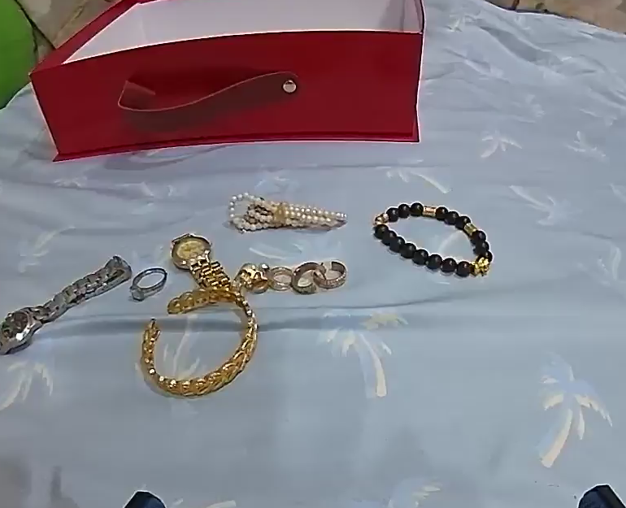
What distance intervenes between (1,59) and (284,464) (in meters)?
0.689

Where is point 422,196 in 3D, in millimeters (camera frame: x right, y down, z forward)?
(71, -39, 326)

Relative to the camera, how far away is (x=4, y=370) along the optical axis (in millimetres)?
234

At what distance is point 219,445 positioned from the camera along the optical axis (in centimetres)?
19.4

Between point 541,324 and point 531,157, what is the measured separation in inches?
7.46

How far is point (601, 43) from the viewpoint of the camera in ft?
1.755

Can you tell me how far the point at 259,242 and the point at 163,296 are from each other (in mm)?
65

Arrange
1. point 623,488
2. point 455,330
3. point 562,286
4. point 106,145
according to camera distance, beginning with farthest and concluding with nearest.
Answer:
point 106,145 → point 562,286 → point 455,330 → point 623,488

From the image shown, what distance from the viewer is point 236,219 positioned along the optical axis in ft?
1.018

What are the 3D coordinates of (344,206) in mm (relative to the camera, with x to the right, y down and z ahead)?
(19, -30, 321)

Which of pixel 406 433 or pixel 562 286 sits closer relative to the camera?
pixel 406 433

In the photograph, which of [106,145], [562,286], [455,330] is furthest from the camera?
[106,145]

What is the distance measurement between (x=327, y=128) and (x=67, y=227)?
209 mm

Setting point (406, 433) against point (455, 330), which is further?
point (455, 330)

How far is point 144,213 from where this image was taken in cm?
33.3

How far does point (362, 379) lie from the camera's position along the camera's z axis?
215 millimetres

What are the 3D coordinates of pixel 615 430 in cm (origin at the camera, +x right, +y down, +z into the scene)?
(13.3, 7.3, 18.3)

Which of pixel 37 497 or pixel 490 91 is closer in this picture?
pixel 37 497

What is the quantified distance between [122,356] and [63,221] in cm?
15.6

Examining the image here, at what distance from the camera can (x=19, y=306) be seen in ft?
0.898

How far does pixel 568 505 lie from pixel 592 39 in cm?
59.6

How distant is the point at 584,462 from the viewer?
0.568ft

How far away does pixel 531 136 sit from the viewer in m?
0.401
